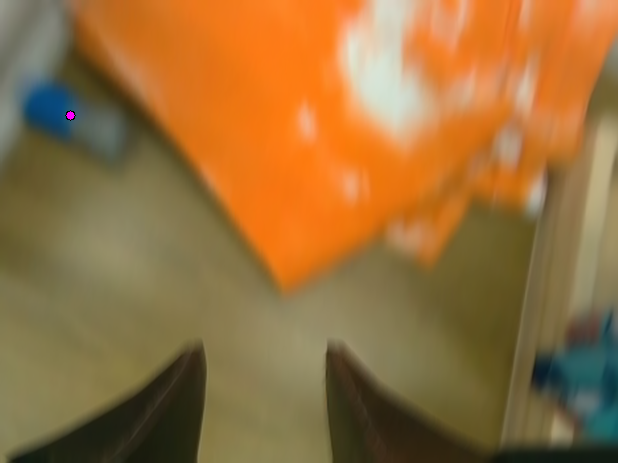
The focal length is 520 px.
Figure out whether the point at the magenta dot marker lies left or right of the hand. Left.
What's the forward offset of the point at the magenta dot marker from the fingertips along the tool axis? Around 199 mm.
